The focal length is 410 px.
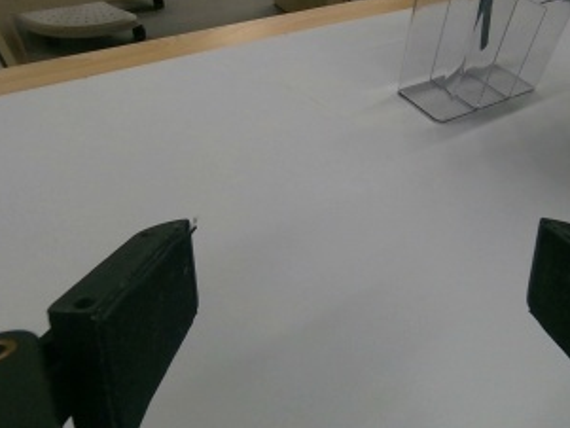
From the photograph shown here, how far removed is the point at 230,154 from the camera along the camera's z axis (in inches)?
12.01

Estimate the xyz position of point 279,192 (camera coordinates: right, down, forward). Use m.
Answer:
(-0.003, -0.015, 0.277)

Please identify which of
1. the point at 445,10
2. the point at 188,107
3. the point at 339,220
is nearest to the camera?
the point at 339,220

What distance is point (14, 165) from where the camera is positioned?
29.9 centimetres

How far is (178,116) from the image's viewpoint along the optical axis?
339 millimetres

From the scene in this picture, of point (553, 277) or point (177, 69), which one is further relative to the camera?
point (177, 69)

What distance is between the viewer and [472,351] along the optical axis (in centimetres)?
19.6

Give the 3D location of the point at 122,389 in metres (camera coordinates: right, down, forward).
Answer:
(-0.026, 0.028, 0.068)

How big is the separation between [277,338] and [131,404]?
139 mm

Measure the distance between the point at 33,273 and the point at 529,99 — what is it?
0.402m

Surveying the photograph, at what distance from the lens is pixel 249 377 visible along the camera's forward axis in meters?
0.191

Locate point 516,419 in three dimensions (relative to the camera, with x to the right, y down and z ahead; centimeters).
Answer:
(10.3, 9.2, 17.3)

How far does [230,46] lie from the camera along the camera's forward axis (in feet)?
1.515

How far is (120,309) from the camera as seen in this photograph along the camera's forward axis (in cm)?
6.7

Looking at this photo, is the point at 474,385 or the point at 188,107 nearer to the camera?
the point at 474,385

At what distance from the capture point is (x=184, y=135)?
0.322 m

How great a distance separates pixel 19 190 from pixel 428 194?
0.270m

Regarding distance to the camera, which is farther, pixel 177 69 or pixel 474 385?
pixel 177 69

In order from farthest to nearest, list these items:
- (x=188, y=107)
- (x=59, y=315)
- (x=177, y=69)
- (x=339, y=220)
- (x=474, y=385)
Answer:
(x=177, y=69) > (x=188, y=107) > (x=339, y=220) > (x=474, y=385) > (x=59, y=315)

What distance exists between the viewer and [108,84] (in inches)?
14.70

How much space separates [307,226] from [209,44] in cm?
30.3

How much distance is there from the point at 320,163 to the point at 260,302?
0.394 ft

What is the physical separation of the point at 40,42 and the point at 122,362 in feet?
6.729
